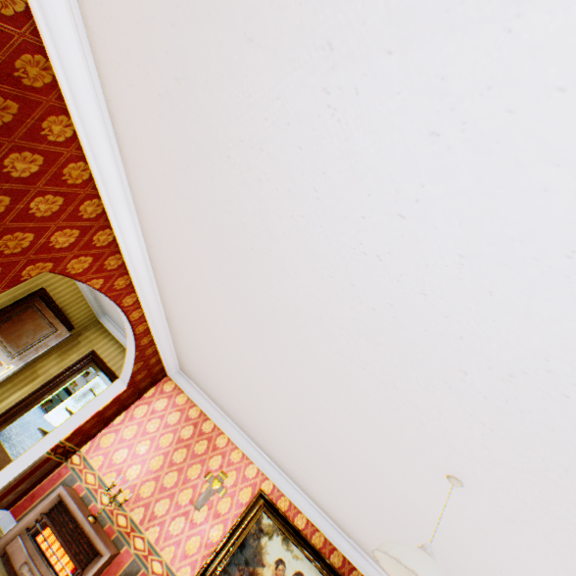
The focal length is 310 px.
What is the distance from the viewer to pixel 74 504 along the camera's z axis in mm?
4270

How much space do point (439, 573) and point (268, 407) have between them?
237 centimetres

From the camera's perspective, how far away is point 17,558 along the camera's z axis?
3.86 m

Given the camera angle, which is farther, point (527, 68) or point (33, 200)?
point (33, 200)

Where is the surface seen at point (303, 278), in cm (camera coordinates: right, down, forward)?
(9, -6, 191)

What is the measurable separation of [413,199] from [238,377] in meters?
3.26

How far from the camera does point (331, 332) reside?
2.05 m

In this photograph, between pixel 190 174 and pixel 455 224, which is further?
pixel 190 174

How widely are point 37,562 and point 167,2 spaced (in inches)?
236

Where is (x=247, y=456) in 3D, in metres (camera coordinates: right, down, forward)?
(-0.72, 2.93, 5.43)

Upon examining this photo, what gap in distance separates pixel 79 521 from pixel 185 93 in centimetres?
543

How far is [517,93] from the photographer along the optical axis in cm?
86

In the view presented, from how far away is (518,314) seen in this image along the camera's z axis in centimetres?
120

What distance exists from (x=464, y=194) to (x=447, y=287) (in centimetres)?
40

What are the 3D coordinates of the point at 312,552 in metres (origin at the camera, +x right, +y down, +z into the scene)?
(0.37, 4.03, 4.79)

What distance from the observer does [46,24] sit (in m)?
1.79

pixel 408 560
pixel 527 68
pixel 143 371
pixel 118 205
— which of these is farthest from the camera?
pixel 143 371

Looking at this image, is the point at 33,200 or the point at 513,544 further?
the point at 33,200

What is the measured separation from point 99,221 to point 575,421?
3516 millimetres

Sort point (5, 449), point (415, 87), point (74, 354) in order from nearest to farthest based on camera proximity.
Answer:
point (415, 87), point (5, 449), point (74, 354)

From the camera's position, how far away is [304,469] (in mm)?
4372

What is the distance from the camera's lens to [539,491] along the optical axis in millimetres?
1669

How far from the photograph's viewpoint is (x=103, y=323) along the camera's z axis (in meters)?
8.28
